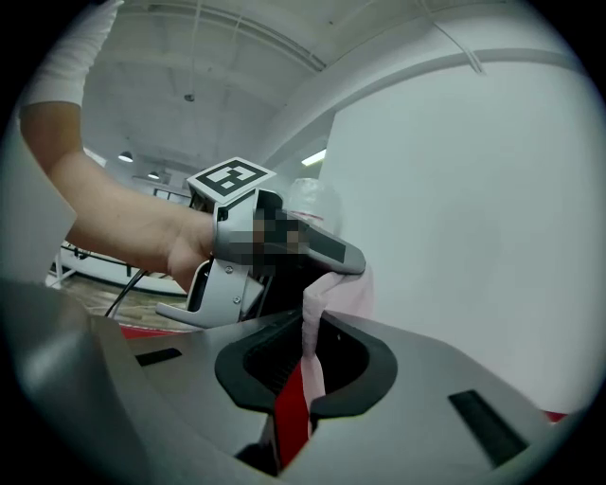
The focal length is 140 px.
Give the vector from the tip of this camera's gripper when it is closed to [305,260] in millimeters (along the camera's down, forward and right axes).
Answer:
(-37, 9, 3)

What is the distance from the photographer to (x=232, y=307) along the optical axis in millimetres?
83

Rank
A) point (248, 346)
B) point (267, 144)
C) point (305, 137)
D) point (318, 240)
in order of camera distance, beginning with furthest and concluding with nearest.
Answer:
point (267, 144)
point (305, 137)
point (318, 240)
point (248, 346)

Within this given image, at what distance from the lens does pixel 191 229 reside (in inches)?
3.66

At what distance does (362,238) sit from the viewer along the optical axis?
0.585 m

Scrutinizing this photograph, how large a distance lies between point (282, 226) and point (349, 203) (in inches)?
24.46

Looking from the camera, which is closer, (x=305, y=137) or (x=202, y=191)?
(x=202, y=191)

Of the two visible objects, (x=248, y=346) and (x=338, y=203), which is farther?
(x=338, y=203)

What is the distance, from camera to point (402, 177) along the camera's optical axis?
477mm

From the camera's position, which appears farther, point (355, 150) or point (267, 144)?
point (267, 144)

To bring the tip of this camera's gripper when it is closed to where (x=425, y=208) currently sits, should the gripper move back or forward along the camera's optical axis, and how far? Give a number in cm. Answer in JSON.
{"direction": "forward", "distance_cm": 29.5}

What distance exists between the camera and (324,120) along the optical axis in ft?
3.493

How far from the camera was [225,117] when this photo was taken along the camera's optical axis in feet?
8.449

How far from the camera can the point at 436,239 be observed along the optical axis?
0.364 m

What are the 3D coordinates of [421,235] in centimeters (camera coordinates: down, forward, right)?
(-1.6, 40.2, 37.0)

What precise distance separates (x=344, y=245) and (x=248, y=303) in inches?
3.64

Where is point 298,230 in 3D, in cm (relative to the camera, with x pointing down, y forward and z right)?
(-0.8, 11.9, -0.9)

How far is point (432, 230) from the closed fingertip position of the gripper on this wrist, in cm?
49.1

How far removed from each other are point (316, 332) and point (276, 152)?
7.335 ft

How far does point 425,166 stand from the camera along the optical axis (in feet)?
1.334

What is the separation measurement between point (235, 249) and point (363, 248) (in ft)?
1.825

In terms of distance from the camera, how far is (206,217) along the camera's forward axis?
0.321 ft

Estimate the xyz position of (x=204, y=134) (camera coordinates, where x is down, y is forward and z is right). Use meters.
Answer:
(-3.110, 3.036, -3.096)

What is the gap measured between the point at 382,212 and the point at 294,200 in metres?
0.357

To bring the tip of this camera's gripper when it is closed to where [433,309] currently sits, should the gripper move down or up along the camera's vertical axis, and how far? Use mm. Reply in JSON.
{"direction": "down", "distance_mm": 157}

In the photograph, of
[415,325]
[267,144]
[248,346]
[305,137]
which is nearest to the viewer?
[248,346]

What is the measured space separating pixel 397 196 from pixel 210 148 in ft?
18.405
